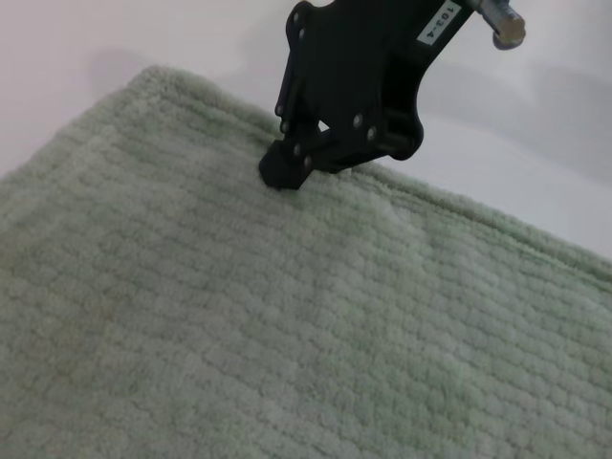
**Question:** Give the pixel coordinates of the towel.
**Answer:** (287, 336)

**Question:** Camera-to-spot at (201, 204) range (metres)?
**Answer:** 0.265

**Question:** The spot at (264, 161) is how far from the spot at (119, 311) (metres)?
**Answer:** 0.100

